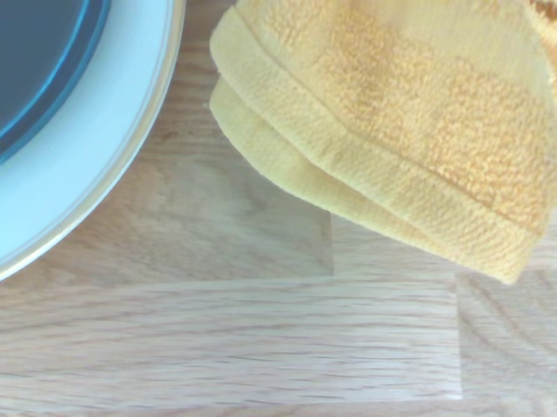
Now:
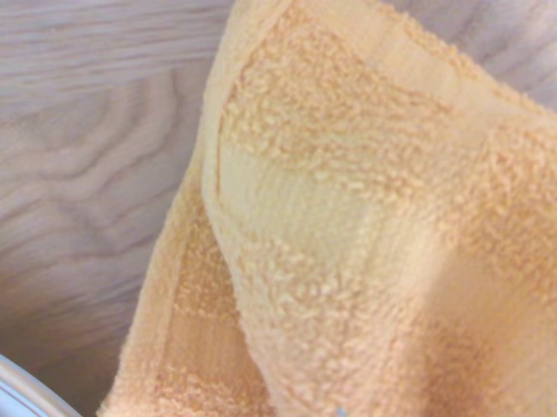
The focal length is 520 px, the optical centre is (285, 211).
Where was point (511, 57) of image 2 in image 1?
out of view
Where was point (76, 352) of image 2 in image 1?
out of view
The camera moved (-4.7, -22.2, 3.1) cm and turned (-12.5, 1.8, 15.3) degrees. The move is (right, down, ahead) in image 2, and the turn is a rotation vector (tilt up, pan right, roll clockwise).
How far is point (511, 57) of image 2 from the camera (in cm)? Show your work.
In image 1: out of view, so can't triangulate
Estimated depth ~ 14.9 cm
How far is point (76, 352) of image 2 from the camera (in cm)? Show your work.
In image 1: out of view, so can't triangulate
Estimated depth ~ 15.8 cm
